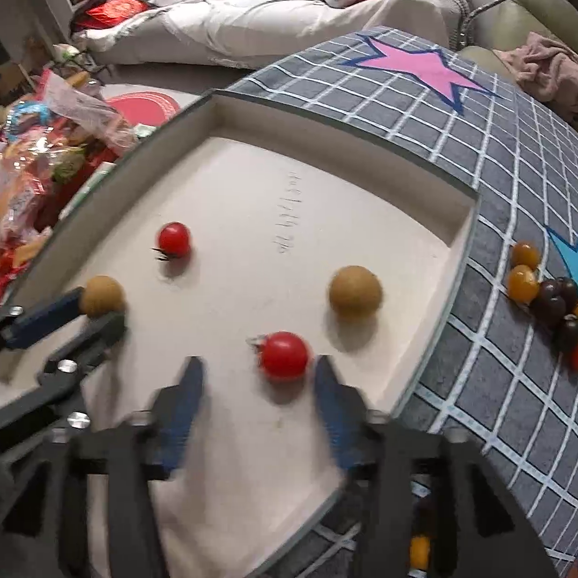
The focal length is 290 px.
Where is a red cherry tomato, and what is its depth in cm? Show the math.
Pixel: (283, 351)
Endpoints: (259, 356), (309, 356)
Apparent span = 309 - 259 = 50 px
True span ~ 2.1 cm
Depth = focal length * true span / apparent span = 290 * 2.1 / 50 = 12.2 cm
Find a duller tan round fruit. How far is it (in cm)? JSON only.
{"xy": [355, 291], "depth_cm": 11.6}
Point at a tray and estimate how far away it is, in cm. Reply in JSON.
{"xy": [283, 194], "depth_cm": 16.7}
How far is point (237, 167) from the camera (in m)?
0.183
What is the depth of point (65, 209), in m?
0.401
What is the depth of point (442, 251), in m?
0.141
